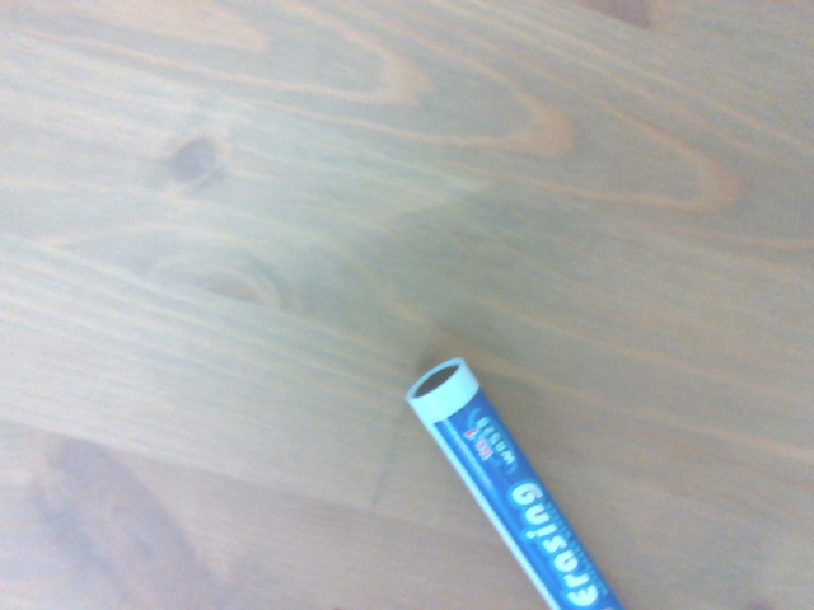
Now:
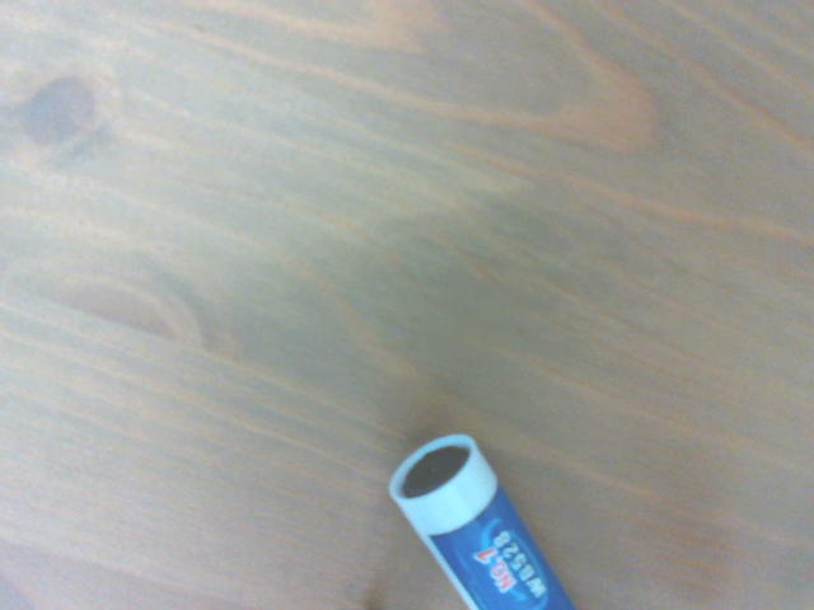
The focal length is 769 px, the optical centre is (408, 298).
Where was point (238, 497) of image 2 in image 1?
[308, 415]
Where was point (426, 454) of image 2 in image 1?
[432, 374]
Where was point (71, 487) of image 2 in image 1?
[194, 413]
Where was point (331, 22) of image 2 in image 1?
[358, 88]
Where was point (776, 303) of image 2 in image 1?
[666, 257]
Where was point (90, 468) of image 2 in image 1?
[207, 398]
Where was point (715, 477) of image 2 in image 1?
[638, 383]
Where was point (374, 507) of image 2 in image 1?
[402, 418]
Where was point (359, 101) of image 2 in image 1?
[378, 137]
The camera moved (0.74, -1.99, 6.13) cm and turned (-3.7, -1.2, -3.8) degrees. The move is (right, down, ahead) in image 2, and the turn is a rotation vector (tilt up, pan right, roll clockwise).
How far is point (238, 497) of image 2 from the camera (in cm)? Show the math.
Match in image 1: (308, 415)
Lens distortion: small
With the camera's turn undone = (308, 415) rotated by (3.7, 1.2, 3.8) degrees = (319, 358)
Parallax in y = 358 - 497 = -139 px
Pixels from centre = 358 - 298 = 60 px
Depth = (focal length × move down - pixels from centre × move ahead) / parallax = (769 × (-1.99) - 60 × 6.13) / (-139) = (-1530.31 - 367.8) / (-139) = -1898.11 / (-139) = 13.7 cm
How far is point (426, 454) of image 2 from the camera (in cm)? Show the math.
Match in image 1: (432, 374)
Lens distortion: small
With the camera's turn undone = (432, 374) rotated by (3.7, 1.2, 3.8) degrees = (445, 326)
Parallax in y = 326 - 454 = -128 px
Pixels from centre = 326 - 298 = 28 px
Depth = (focal length × move down - pixels from centre × move ahead) / parallax = (769 × (-1.99) - 28 × 6.13) / (-128) = (-1530.31 - 171.64) / (-128) = -1701.95 / (-128) = 13.3 cm
